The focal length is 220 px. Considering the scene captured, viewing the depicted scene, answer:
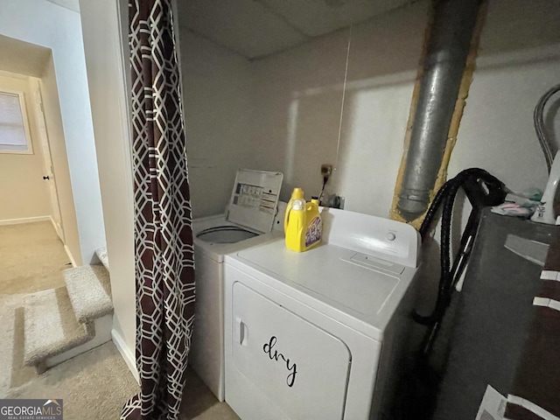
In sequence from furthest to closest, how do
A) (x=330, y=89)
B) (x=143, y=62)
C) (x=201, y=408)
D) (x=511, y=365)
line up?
1. (x=330, y=89)
2. (x=201, y=408)
3. (x=143, y=62)
4. (x=511, y=365)

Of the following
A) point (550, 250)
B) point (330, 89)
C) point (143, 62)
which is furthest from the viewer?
point (330, 89)

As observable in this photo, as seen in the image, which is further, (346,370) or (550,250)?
(346,370)

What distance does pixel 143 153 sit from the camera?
3.31 ft

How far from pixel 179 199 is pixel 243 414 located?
119 centimetres

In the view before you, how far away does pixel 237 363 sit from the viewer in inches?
44.9

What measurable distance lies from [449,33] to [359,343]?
4.62ft

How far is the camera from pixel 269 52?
184cm

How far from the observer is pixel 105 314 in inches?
64.6

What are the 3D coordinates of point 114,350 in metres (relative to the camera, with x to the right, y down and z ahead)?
(-1.24, 1.05, 1.65)

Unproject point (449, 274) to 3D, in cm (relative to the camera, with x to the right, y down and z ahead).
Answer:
(86, 33, 112)

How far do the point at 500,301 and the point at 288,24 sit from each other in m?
1.85

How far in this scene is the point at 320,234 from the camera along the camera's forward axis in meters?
1.31

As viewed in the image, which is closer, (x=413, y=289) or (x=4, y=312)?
(x=413, y=289)

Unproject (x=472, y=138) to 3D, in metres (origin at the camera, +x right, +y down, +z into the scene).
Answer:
(1.00, -0.37, 1.14)

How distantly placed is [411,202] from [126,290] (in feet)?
5.93

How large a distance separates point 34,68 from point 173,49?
8.26ft

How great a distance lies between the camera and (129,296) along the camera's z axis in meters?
1.37

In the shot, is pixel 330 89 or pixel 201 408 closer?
pixel 201 408

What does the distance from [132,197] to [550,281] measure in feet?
4.99

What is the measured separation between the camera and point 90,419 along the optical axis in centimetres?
119

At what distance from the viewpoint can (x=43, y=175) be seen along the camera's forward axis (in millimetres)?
4191

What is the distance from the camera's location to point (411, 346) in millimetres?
1333
